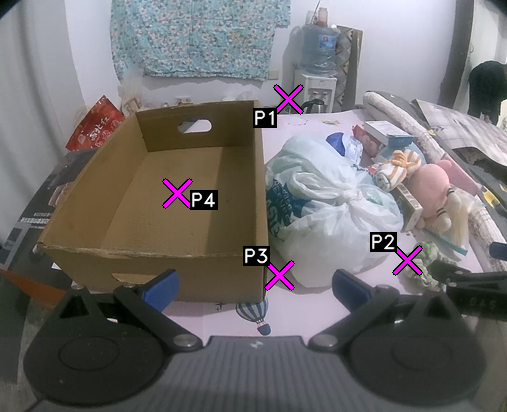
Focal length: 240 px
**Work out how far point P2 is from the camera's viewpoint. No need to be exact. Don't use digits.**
Three hundred six millimetres.

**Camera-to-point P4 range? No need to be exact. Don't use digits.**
Four hundred twenty-two millimetres.

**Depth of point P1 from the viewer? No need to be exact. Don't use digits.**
One thousand eight hundred five millimetres.

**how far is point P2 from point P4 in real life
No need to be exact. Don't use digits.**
Four hundred seven millimetres.

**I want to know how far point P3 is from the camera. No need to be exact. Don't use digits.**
Three hundred five millimetres.

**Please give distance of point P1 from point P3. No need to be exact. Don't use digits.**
One thousand eight hundred forty millimetres.

